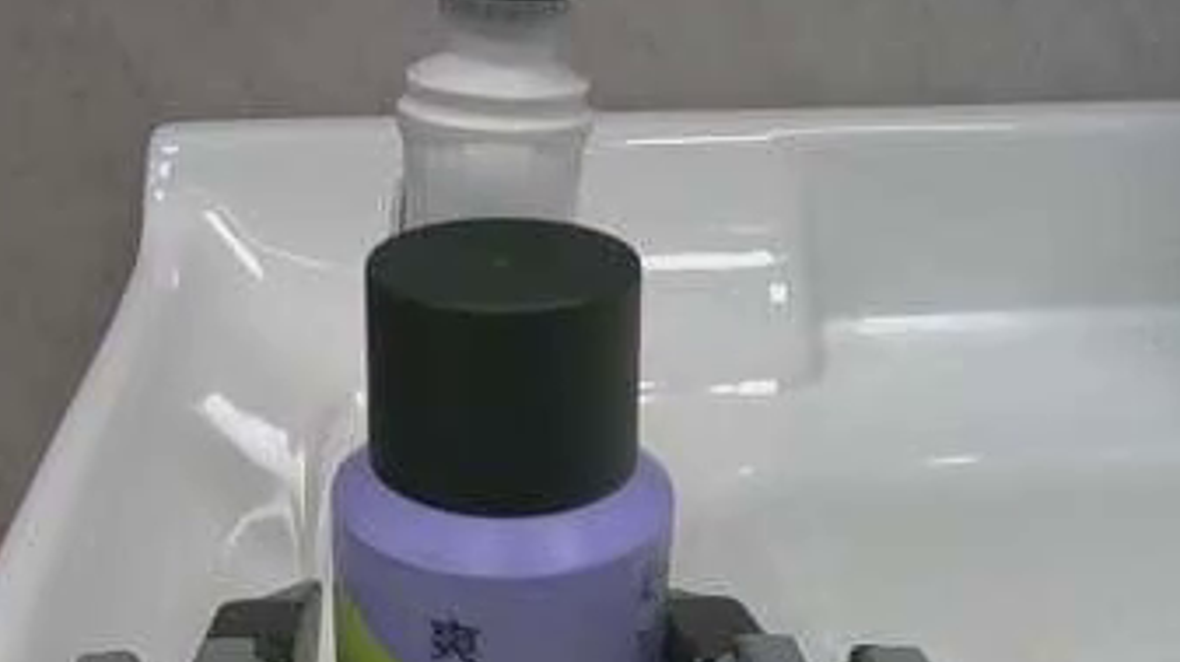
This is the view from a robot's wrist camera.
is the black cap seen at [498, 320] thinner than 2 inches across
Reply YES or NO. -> YES.
